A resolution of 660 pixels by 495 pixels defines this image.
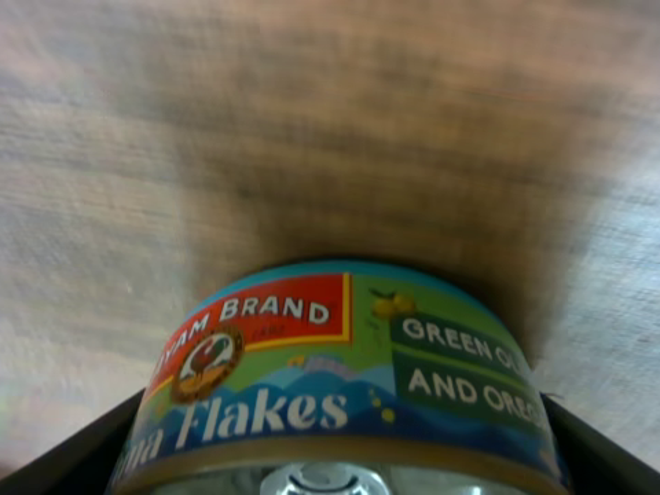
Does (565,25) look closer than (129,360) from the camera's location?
Yes

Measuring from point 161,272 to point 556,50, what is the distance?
77 mm

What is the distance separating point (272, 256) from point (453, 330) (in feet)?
0.111

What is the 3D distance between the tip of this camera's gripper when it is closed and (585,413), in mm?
59

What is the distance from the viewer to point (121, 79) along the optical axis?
0.060m

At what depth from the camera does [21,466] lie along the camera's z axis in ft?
0.809

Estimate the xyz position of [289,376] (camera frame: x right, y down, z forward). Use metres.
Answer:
(-0.005, 0.017, 0.061)

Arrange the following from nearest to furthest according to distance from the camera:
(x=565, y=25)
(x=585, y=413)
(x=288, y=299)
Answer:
(x=565, y=25) → (x=288, y=299) → (x=585, y=413)

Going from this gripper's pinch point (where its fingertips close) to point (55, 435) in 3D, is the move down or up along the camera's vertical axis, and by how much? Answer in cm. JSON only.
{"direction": "down", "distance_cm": 4.5}

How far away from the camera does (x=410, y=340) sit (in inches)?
2.55

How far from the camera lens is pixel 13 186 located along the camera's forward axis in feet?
0.260

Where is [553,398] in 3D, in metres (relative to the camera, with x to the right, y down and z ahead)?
(0.052, 0.035, 0.101)

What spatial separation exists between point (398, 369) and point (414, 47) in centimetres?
4.1

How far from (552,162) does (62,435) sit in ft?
0.697

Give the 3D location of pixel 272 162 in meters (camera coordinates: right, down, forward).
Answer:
(-0.008, -0.012, 0.066)

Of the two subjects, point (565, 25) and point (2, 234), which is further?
point (2, 234)

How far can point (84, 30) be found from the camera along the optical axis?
0.182ft

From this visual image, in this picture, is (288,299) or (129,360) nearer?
(288,299)

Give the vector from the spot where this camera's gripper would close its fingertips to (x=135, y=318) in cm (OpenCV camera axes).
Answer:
(-4.8, -1.8, 1.1)

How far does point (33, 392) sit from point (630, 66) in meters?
0.186

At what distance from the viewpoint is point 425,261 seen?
0.076 metres

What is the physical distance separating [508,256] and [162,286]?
0.223 feet

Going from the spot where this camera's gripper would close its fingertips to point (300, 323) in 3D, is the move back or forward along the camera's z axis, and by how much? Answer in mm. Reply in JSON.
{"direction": "back", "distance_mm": 28}

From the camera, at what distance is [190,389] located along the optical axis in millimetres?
66

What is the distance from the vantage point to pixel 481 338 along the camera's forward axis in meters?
0.071

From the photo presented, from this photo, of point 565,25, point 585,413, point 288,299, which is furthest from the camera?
point 585,413

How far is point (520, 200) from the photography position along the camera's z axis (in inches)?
2.48
